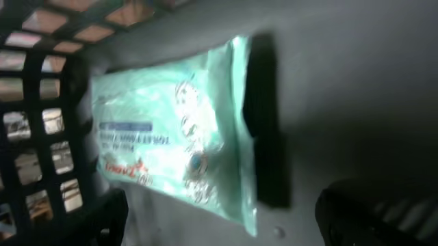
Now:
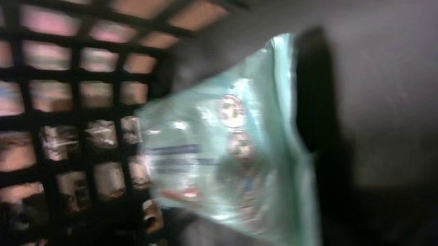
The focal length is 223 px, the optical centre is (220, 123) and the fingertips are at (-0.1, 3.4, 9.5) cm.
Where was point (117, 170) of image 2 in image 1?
[35, 161]
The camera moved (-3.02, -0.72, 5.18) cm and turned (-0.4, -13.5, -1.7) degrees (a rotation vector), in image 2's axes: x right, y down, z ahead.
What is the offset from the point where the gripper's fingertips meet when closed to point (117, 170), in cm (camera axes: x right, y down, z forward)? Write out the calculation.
In image 1: (35, 161)
Lens distortion: small
With the camera's turn undone = (35, 161) rotated by (0.4, 13.5, 1.7) degrees = (110, 150)
Shift in y = 150 - 170 = -20 px
Pixels from centre = 150 - 123 = 27 px
Depth = (focal length × move down - pixels from centre × move ahead) / shift = (223 × (-0.72) - 27 × 5.18) / (-20) = (-160.56 - 139.86) / (-20) = -300.42 / (-20) = 15.0 cm
Right of the camera = (x - centre x) × depth / focal length = (117 - 220) × 15.0 / 223 = -6.9 cm
Down from the camera = (y - centre y) × depth / focal length = (170 - 123) × 15.0 / 223 = 3.2 cm
From the fingertips = (right, down, depth) - fingertips = (-6.9, 3.2, 15.0) - (-0.1, 3.4, 9.5) = (-6.8, -0.2, 5.5) cm
Between the fingers? no
